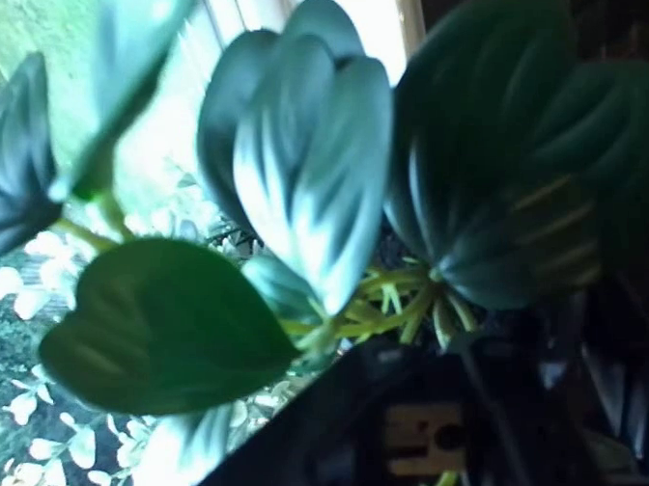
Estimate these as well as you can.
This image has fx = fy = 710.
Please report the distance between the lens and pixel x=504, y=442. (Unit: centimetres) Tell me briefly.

9.4 cm, roughly.

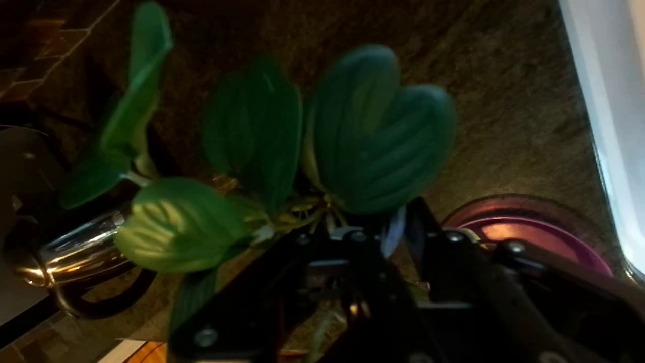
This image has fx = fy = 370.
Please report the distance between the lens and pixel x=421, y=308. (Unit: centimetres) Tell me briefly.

9.4 cm, roughly.

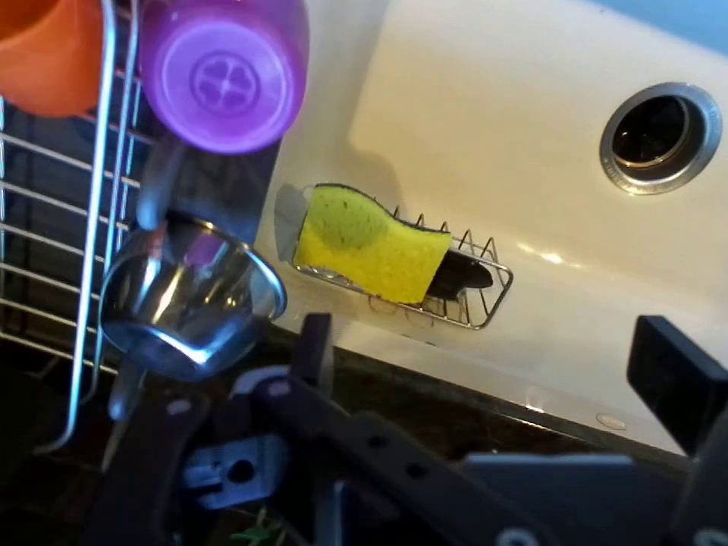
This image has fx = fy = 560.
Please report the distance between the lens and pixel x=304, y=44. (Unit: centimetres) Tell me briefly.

21.6 cm, roughly.

